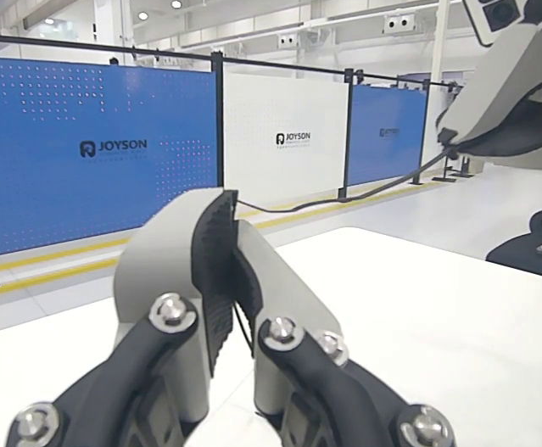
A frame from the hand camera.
> At what distance from the camera does the spot at pixel x=380, y=212 appear? (Unit: m) Roughly is fine. Reply in plain English.
3.4 metres from the camera.
> How far apart are the spot at pixel x=265, y=100 and the spot at pixel x=380, y=212 in real space, point to point? (Unit: m) Roughly is fine. Reply in plain English.
It's about 1.4 metres.
> What's the additional depth of the spot at pixel x=436, y=210 compared with the spot at pixel x=265, y=100? (Unit: m) Roughly is fine. Reply in plain English.
Approximately 0.7 metres.
> Please compute the straight-line distance between the spot at pixel x=269, y=162 and the spot at pixel x=424, y=92. (Unit: m) Roughly is fine. Reply in plain English.
About 2.0 metres, straight-line.
> What's the distance to the spot at pixel x=264, y=365 from the camera position? (Unit: m) Roughly is fine. Reply in plain English.
Somewhere near 0.1 metres.
> Need the closer of the spot at pixel x=424, y=92 and the spot at pixel x=69, y=87 to the camera. Reply in plain English.
The spot at pixel x=69, y=87, by the look of it.
> camera to the spot at pixel x=269, y=162 distance pls
(Unit: m) Roughly is fine. Reply in plain English.
I'd say 2.9 metres.
